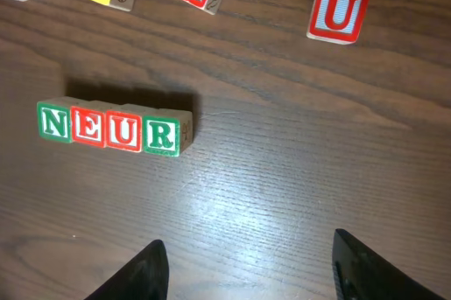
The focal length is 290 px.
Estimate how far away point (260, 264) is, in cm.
27.5
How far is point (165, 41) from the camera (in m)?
0.222
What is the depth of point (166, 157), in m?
0.255
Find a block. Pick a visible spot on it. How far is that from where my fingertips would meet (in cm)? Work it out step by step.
Where the fingertips would meet: pixel (240, 257), depth ≈ 9.5 cm
Block: pixel (337, 11), depth ≈ 16.9 cm
Ahead = object depth − fingertip depth = 16.9 − 9.5 = 7.4 cm
Right of the fingertips ≈ 5.8 cm
Down from the fingertips ≈ -12.0 cm
Straight-line distance = √(ahead² + right² + down²) = √(7.4² + 5.8² + (-12.0)²) = 15.2 cm
